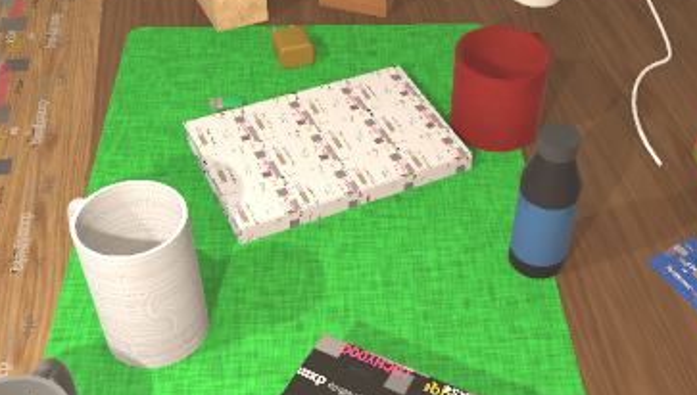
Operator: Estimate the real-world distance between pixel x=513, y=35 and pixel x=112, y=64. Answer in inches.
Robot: Roughly 15.5 in in a straight line.
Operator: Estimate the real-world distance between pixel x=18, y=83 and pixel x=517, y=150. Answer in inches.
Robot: Roughly 53.8 in in a straight line.
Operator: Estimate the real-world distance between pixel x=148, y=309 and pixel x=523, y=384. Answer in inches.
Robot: Roughly 10.2 in in a straight line.
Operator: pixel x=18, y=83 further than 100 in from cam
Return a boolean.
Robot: False
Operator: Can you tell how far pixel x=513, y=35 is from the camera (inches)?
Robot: Approximately 31.6 in.
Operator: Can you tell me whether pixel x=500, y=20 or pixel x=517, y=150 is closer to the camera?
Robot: Pixel x=517, y=150 is closer to the camera.
